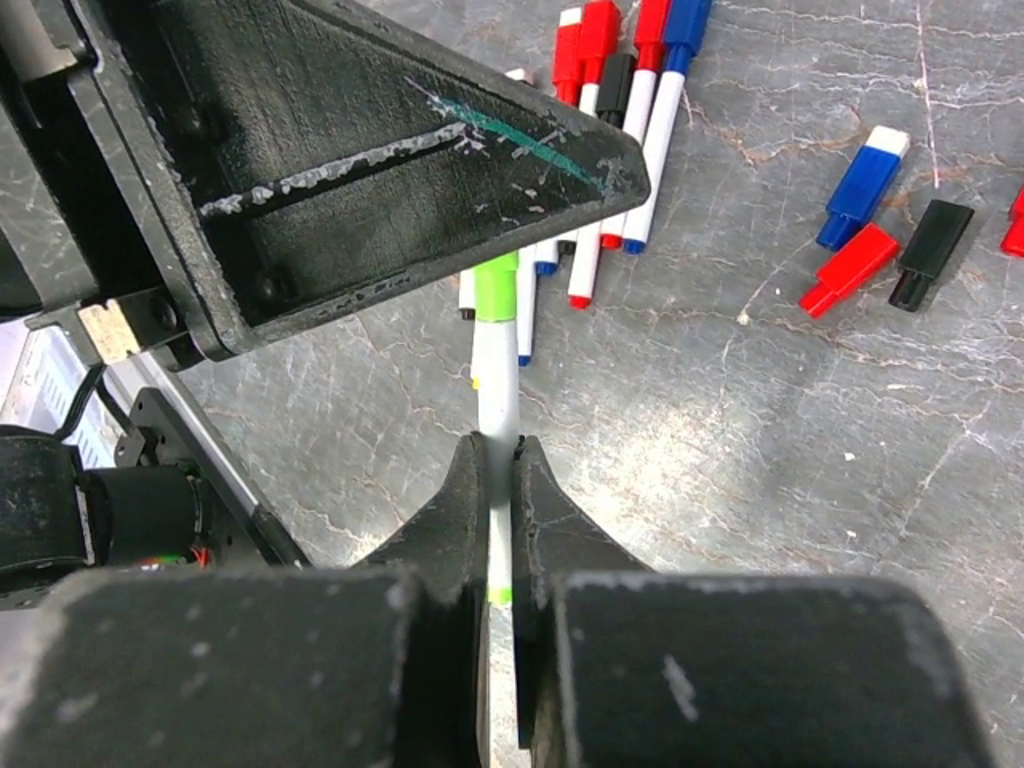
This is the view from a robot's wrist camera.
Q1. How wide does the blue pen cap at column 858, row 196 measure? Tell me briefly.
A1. Maybe 1.4 cm.

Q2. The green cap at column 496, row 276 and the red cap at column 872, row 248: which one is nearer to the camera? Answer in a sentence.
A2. It's the green cap.

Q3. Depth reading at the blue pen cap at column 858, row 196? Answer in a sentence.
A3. It's 20.3 cm away.

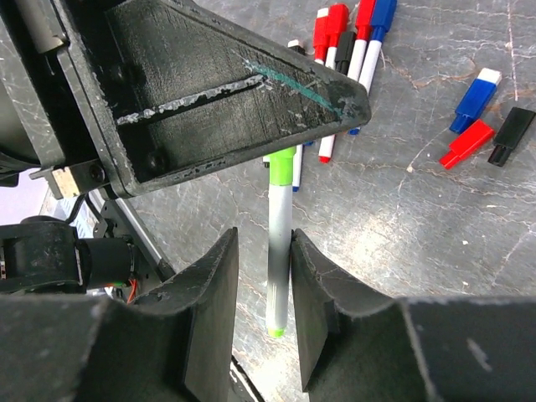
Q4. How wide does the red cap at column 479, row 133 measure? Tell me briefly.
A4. Maybe 1.2 cm.

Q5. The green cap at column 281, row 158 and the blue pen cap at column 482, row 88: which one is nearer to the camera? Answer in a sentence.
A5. It's the green cap.

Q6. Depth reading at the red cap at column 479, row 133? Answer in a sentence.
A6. It's 19.7 cm away.

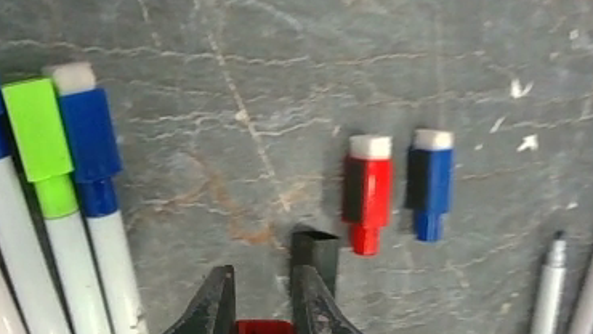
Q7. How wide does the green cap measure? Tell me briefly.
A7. Maybe 1.1 cm.

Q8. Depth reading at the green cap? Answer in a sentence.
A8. It's 14.9 cm away.

